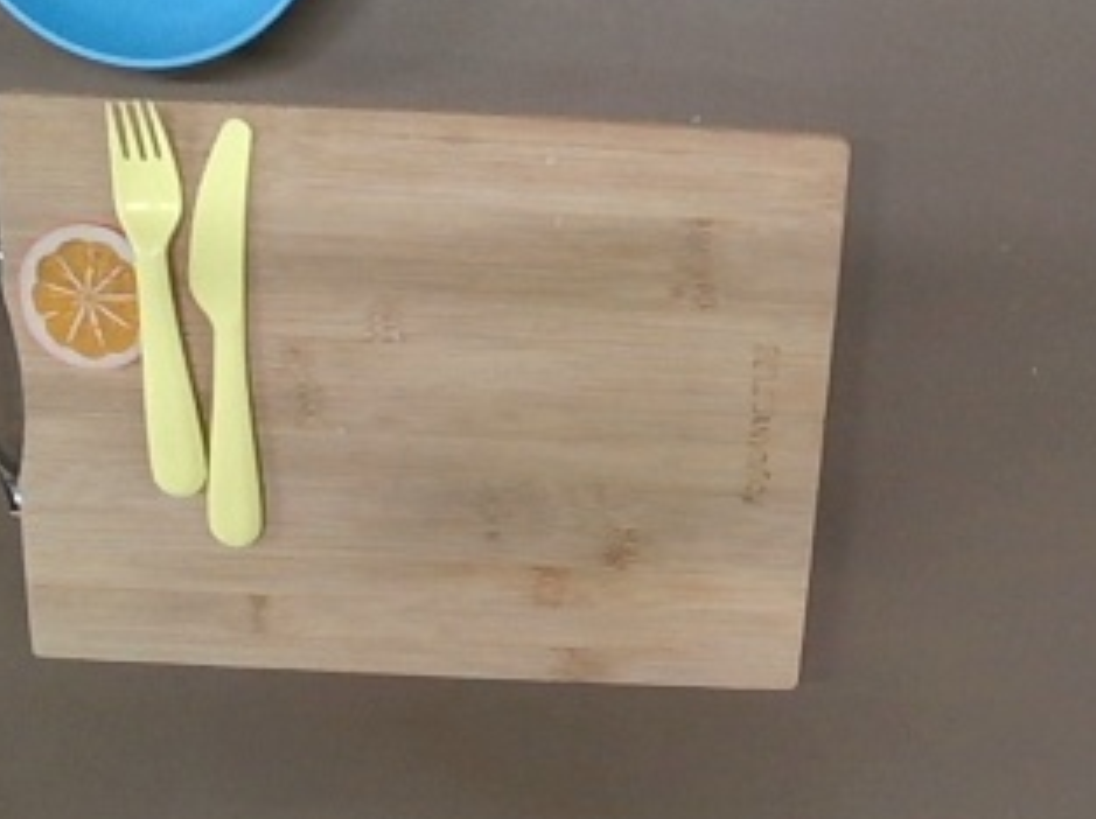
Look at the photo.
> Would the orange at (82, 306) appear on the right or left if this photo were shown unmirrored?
left
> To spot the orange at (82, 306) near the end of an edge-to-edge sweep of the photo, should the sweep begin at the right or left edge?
right
